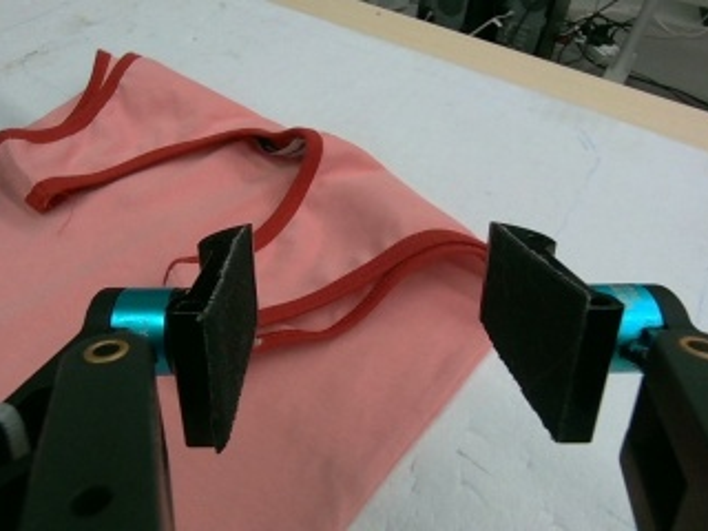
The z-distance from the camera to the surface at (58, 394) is 5.8 centimeters.
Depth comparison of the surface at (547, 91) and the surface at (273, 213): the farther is the surface at (547, 91).
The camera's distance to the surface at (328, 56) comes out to 37.9 centimeters.
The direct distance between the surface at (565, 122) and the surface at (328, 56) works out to 18.3 centimeters.
